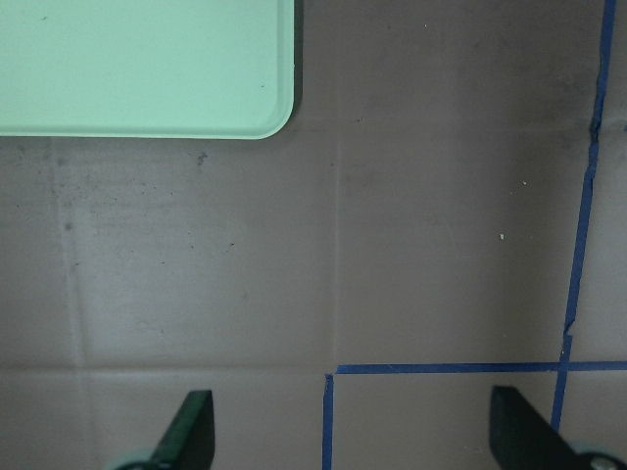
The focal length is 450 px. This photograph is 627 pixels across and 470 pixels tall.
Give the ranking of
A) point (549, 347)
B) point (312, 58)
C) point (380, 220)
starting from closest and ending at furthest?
point (312, 58)
point (380, 220)
point (549, 347)

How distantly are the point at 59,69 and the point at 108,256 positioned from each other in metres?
0.166

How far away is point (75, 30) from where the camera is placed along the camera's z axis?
1.226 feet

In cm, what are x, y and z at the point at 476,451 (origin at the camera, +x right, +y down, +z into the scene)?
(16.6, 23.3, 47.8)

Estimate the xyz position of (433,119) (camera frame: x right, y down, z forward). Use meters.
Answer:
(0.101, -0.099, 0.401)

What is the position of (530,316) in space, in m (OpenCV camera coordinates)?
(0.208, 0.084, 0.446)

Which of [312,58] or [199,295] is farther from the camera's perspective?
[199,295]

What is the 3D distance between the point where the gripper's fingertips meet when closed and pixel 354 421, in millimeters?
335

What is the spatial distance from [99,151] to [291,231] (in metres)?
0.183

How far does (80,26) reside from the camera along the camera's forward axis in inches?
14.68

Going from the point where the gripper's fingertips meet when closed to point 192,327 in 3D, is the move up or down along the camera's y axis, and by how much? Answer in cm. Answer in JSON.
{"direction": "down", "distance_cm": 3.2}

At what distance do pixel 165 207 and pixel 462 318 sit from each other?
0.992 feet

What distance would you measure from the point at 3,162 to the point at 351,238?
31.7 cm

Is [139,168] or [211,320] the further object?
[211,320]

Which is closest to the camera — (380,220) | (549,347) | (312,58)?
(312,58)

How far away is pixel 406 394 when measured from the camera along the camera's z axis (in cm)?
46.0

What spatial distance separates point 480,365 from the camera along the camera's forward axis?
456 mm

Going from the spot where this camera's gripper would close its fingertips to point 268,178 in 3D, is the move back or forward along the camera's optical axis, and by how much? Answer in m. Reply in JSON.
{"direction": "forward", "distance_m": 0.248}

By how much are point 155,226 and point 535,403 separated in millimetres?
420

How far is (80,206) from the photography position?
408 millimetres

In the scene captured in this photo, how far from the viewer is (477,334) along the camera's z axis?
1.470 ft

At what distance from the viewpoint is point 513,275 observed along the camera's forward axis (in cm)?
43.5

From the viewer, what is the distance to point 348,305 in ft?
1.433

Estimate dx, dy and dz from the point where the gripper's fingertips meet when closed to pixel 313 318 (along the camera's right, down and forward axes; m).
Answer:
(-0.017, 0.024, 0.279)

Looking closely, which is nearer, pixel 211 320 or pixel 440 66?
pixel 440 66

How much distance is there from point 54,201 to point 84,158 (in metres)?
0.050

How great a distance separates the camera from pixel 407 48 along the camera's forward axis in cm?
38.7
